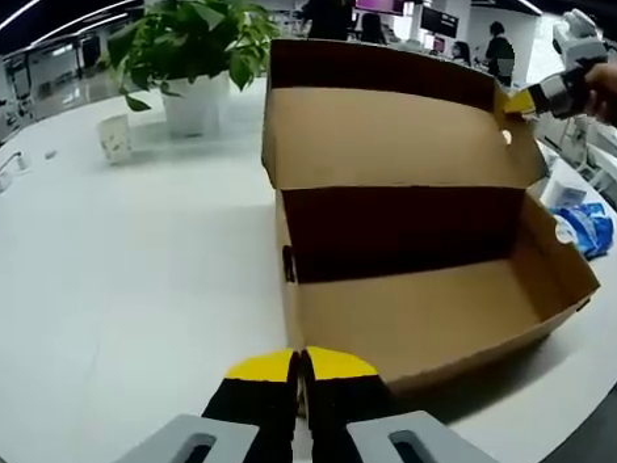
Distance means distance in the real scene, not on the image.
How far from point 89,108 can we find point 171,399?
1198 millimetres

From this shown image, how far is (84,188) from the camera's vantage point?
14.33 inches

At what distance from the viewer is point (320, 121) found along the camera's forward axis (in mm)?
237

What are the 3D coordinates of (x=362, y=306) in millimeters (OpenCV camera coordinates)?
(47, 64, 230)

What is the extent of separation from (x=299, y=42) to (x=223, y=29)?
243 millimetres

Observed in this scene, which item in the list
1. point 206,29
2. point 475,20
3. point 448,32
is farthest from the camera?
point 475,20

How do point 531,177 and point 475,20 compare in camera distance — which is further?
point 475,20

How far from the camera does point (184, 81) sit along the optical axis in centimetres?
39.8

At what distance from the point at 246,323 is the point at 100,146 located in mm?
575

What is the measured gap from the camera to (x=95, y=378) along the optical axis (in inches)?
6.32

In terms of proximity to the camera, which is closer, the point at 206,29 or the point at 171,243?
the point at 171,243

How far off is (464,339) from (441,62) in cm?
29.0

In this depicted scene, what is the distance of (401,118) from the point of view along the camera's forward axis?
25.0 cm

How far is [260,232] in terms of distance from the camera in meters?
0.31

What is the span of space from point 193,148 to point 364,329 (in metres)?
0.42

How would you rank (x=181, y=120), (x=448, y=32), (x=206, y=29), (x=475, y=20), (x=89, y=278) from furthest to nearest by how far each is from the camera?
(x=475, y=20), (x=448, y=32), (x=181, y=120), (x=206, y=29), (x=89, y=278)

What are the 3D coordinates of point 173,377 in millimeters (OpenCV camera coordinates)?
(-106, 117, 180)

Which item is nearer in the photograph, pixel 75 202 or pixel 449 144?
pixel 449 144

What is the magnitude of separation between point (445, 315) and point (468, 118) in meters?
0.22

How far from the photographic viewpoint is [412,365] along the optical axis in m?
0.19

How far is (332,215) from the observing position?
0.723 ft

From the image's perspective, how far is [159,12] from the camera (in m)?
0.30

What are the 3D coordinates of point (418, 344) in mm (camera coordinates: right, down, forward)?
(91, 94, 205)
